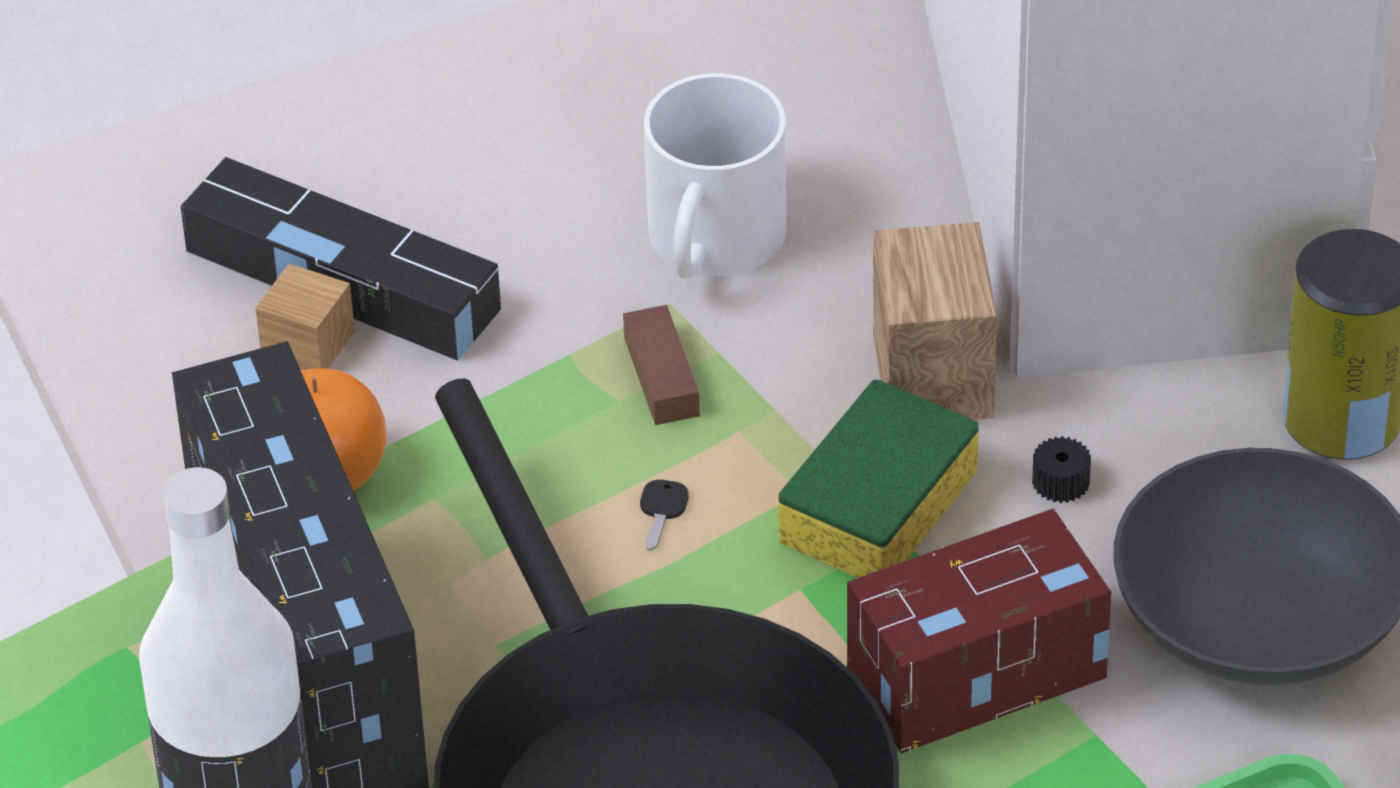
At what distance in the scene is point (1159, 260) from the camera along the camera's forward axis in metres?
2.801

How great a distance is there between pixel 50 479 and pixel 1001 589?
149.2cm

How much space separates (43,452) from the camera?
13.126ft

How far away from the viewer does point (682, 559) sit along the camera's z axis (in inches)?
108.75

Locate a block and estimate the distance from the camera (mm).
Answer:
(307, 316), 2845 mm

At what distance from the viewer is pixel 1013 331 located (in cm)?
283.4

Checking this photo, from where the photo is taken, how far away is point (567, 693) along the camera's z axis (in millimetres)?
2677

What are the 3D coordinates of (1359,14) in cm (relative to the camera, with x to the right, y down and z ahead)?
(35.1, -20.2, 268.6)

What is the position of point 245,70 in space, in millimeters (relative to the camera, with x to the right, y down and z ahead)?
(-387, -276, 4308)

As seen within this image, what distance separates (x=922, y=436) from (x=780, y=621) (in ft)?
0.435

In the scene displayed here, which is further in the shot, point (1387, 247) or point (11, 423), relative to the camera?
point (11, 423)

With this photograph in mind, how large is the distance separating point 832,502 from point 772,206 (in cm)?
23.4

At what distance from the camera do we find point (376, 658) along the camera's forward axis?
2.533m

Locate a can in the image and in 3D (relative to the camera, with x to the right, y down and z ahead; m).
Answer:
(1345, 345), at (0.349, -0.026, 2.736)

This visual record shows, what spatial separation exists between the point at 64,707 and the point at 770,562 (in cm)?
39.0

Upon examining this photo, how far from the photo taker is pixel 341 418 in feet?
9.041

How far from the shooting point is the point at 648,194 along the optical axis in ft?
9.548

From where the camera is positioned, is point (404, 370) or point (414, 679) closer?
point (414, 679)

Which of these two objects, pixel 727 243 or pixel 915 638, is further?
pixel 727 243
